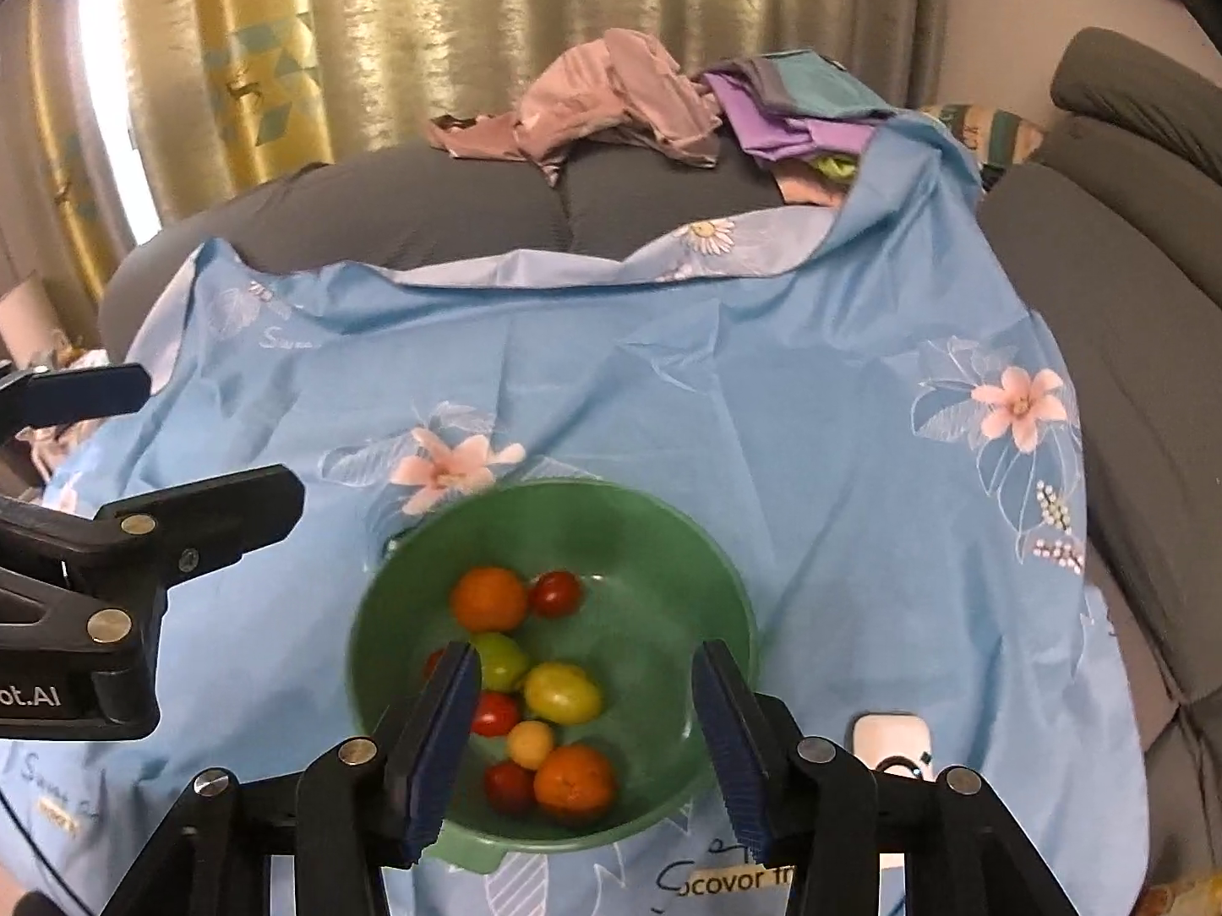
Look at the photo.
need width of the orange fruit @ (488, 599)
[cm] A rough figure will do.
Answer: approximately 5 cm
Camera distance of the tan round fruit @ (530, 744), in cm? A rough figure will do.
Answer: approximately 26 cm
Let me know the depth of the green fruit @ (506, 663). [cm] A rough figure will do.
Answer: approximately 28 cm
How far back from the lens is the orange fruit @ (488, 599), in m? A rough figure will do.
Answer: approximately 0.30 m
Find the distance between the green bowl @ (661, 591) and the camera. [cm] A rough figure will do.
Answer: approximately 31 cm
